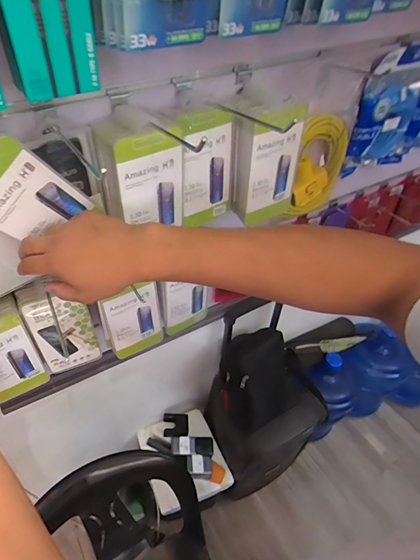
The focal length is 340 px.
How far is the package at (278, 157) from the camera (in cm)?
50.6
